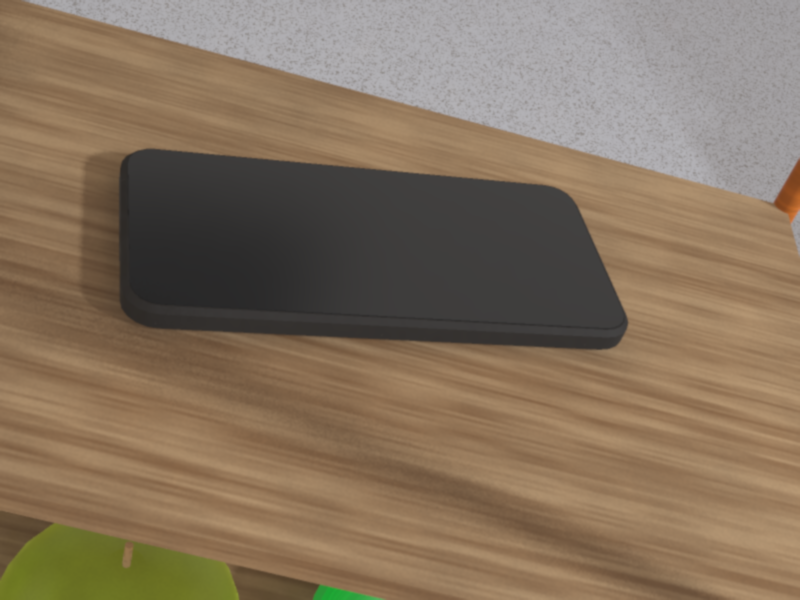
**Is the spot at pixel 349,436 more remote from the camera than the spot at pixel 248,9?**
no

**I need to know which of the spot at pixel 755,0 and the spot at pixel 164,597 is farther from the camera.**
spot at pixel 755,0

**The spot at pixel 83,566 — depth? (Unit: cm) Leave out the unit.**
35.1

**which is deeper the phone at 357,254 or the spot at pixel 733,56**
spot at pixel 733,56

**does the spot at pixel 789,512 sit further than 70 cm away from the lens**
no

